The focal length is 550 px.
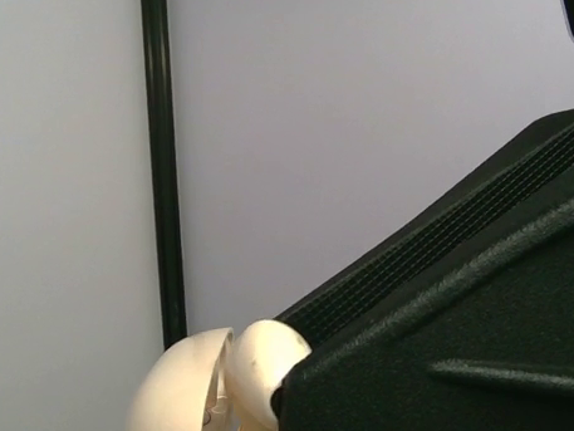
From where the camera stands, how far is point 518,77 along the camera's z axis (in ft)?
1.997

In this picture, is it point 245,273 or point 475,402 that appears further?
point 245,273

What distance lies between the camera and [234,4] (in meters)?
0.797

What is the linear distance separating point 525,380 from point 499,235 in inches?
0.82

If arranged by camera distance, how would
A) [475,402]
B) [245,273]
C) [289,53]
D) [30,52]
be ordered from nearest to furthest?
[475,402] < [30,52] < [289,53] < [245,273]

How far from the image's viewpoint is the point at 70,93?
2.422 feet

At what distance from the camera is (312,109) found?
0.748 m

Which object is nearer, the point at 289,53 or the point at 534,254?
the point at 534,254

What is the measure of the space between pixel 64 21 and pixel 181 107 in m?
0.207

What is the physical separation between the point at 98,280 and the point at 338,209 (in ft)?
1.169

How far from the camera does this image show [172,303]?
2.908 ft

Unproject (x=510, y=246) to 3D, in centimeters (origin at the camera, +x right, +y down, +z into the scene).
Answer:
(3.2, 0.5, 7.7)

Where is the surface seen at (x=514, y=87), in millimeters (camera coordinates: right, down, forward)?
(257, -145, 612)

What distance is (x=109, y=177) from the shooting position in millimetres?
799

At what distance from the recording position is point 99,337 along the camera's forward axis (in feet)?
2.589

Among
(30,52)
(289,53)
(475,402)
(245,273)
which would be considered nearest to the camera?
(475,402)

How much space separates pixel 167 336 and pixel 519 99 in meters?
0.629

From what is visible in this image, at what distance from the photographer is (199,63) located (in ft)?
2.750

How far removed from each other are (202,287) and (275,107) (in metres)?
0.310

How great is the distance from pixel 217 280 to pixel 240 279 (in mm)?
45

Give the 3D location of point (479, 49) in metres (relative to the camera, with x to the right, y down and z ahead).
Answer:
(0.223, -0.192, 0.628)

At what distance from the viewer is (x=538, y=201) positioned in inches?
3.20
